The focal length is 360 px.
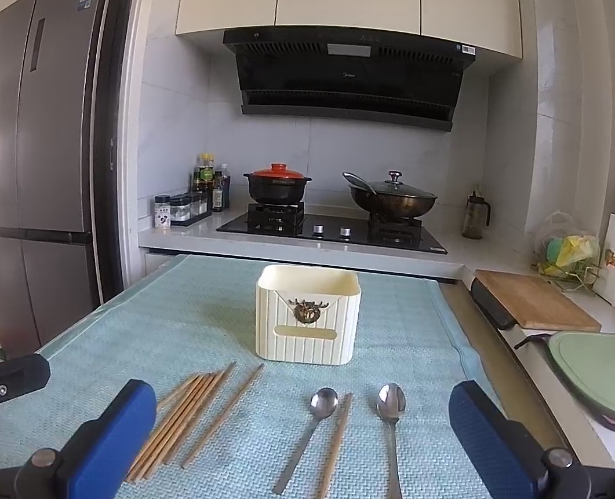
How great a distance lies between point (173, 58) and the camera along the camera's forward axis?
112.5 centimetres

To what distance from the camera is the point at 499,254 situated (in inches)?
44.23

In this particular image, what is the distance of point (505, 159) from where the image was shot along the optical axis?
1.180 metres

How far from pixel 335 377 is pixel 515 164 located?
1.037 metres

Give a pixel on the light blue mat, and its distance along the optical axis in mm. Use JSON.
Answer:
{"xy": [423, 327], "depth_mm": 711}

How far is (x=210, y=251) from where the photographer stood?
3.507ft

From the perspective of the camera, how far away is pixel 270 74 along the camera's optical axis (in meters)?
1.299

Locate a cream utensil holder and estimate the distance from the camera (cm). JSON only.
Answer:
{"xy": [308, 320], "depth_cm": 53.7}

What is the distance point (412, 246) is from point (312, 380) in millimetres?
731

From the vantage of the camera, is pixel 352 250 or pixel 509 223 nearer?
pixel 352 250

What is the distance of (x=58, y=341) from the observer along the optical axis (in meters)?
0.525

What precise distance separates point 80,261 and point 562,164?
168.2 centimetres

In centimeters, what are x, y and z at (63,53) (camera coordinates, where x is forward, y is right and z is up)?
(90.8, -86.0, 72.6)

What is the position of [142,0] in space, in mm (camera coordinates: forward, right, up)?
(838, -511, 805)

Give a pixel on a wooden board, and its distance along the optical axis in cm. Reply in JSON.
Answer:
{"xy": [536, 304], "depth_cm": 64.5}

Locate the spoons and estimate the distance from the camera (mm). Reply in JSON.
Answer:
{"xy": [306, 439], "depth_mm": 392}

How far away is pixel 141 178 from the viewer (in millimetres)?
1074

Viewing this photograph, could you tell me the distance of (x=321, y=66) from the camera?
1253 mm

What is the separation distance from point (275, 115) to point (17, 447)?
1501 mm

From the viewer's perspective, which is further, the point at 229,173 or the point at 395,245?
the point at 229,173

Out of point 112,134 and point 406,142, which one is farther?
point 406,142
